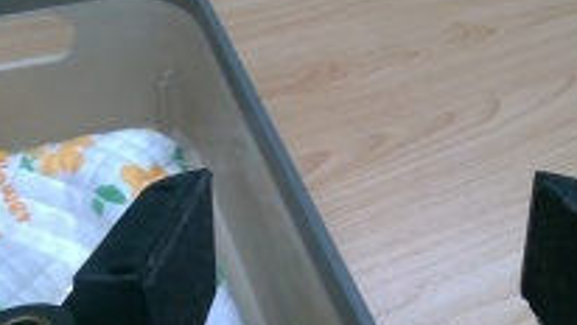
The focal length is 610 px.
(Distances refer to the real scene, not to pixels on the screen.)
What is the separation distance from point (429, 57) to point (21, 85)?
0.239 m

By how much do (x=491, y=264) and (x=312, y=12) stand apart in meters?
0.212

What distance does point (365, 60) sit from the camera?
15.06 inches

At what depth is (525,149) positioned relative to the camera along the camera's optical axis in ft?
1.109

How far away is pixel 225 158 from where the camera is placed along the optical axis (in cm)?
26.3

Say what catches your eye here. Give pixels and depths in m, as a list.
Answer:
- white quilted garment [21,231]: 0.243 m

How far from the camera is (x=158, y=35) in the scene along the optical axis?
0.285m

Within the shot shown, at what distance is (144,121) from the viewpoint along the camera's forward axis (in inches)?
12.38

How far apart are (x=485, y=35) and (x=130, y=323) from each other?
1.269 feet

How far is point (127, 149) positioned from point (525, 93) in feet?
0.799

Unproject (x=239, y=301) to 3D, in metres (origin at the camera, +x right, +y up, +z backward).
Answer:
(-0.020, -0.058, -0.255)

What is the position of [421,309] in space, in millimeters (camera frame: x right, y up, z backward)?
(60, -66, -267)

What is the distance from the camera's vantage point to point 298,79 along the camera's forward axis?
36.6 cm

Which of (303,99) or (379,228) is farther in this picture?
(303,99)

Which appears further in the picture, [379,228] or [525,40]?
[525,40]

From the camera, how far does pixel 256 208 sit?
0.233 m

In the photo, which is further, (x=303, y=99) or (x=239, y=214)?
(x=303, y=99)

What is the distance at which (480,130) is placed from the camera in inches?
13.64
